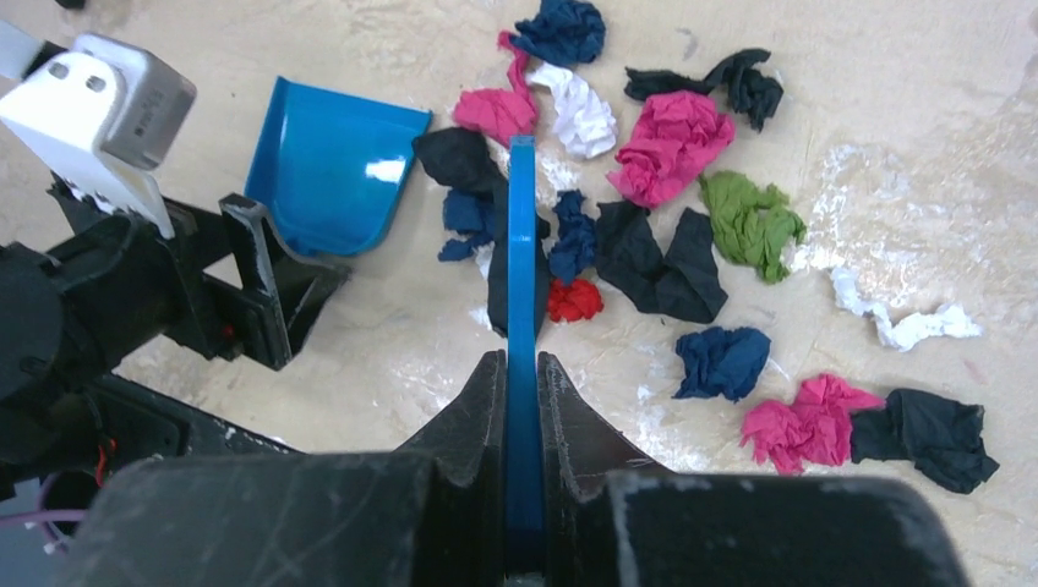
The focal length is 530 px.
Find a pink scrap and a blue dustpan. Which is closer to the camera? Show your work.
Pink scrap: at (802, 431), depth ≈ 28.8 cm
Blue dustpan: at (333, 158), depth ≈ 38.0 cm
Comparison: 28.8 < 38.0
Answer: pink scrap
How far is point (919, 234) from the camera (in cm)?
28.6
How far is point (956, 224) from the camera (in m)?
0.28
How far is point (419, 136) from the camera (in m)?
0.33
